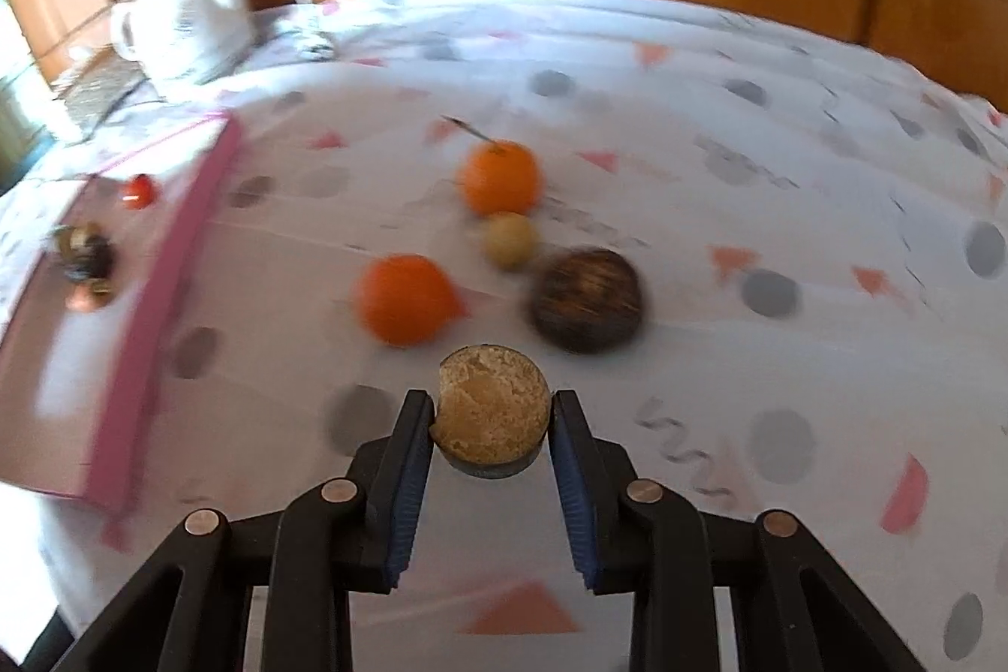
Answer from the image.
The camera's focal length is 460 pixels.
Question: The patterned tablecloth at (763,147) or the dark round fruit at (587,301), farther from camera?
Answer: patterned tablecloth

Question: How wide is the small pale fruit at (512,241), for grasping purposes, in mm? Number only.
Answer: 26

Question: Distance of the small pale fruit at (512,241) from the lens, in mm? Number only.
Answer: 198

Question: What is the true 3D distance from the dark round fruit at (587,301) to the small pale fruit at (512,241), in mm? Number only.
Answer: 47

